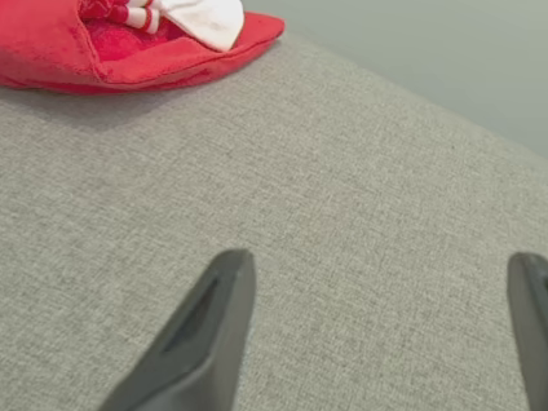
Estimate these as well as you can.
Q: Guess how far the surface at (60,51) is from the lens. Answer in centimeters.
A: Looks like 26 centimeters.
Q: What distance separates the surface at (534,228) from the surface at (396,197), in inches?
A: About 3 inches, straight-line.
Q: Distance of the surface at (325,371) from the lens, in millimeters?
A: Depth: 208 millimeters.
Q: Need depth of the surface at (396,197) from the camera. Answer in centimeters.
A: Approximately 30 centimeters.
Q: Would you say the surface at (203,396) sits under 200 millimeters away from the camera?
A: Yes.
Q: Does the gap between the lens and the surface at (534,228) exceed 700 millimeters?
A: No.
